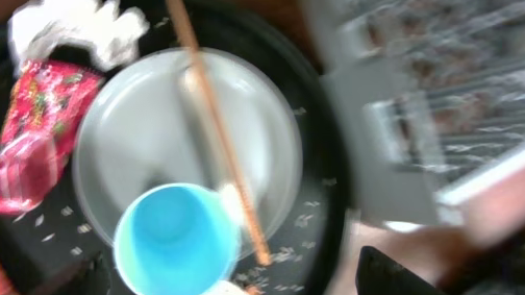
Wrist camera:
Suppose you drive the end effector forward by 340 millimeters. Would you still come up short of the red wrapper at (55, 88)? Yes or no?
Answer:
No
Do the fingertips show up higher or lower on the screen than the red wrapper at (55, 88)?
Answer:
Lower
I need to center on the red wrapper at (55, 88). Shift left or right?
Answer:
Left
